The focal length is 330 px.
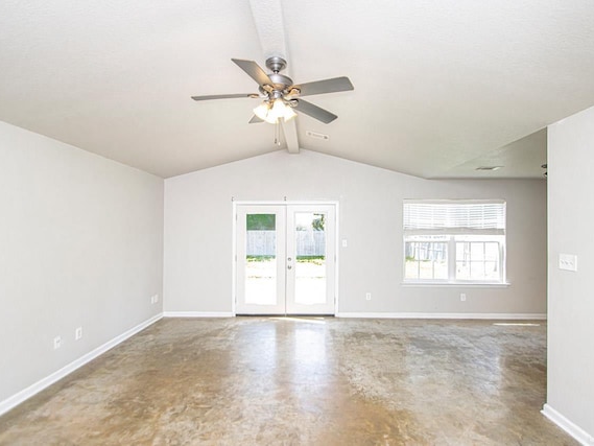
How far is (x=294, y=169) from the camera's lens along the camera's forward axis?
5.66 m

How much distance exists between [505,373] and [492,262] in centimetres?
268

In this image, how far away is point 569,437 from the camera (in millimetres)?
2356

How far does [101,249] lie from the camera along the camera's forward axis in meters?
4.05

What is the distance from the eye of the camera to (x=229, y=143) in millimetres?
4582

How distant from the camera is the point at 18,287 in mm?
2877

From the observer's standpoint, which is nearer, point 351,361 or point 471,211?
point 351,361

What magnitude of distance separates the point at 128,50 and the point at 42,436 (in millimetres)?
2713

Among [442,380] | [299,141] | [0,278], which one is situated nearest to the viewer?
[0,278]

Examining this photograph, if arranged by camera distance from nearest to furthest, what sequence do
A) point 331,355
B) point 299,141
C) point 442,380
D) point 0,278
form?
point 0,278 → point 442,380 → point 331,355 → point 299,141

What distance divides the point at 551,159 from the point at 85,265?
4639 mm

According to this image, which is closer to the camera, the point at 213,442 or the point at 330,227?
the point at 213,442

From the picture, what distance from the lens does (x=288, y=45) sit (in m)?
2.23

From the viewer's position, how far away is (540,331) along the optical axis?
485cm

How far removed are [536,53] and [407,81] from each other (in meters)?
0.84

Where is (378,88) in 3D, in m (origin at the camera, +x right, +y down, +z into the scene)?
(0.66, -1.09, 2.68)

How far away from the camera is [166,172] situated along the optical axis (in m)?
5.33

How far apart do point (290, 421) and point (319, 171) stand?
3.92m

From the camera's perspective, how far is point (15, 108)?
251 centimetres

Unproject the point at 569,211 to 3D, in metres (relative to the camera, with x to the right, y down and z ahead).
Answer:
(2.06, -0.09, 2.45)

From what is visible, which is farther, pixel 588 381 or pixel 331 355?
pixel 331 355

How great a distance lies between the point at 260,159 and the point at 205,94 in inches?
108

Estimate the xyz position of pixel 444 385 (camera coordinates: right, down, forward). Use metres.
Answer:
(1.41, 1.56, 3.15)
